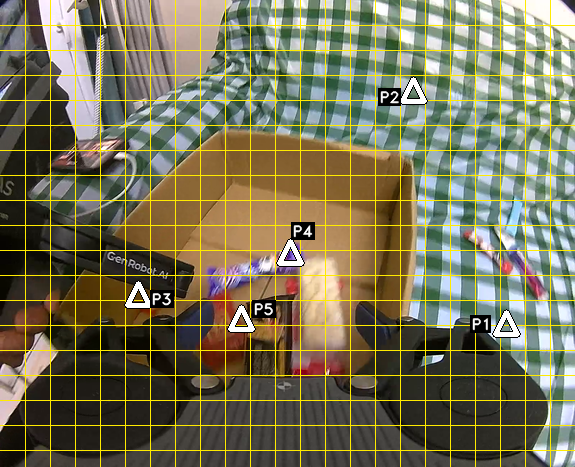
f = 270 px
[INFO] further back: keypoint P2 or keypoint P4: keypoint P2
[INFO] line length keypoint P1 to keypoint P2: 463 millimeters
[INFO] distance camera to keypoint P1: 254 millimeters
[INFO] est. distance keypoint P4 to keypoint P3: 189 millimeters
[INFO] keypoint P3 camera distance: 277 millimeters
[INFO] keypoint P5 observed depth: 280 millimeters
